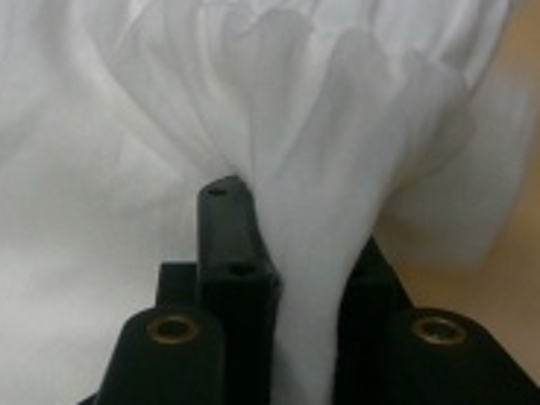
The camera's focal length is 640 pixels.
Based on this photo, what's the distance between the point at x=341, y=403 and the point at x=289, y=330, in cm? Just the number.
1.1

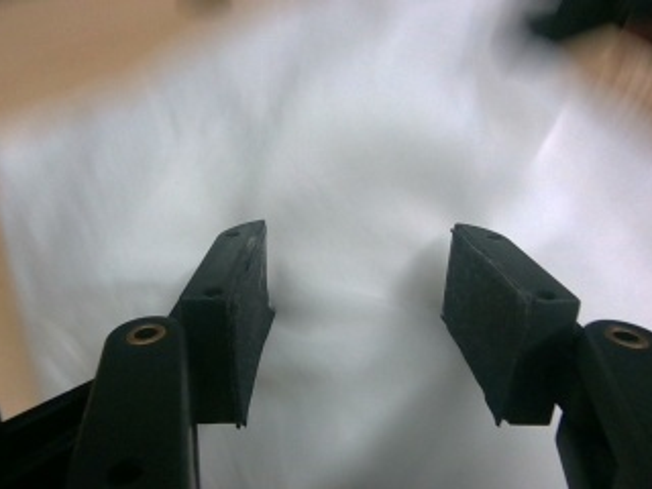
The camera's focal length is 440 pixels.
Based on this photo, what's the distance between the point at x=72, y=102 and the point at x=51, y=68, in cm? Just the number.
5.3

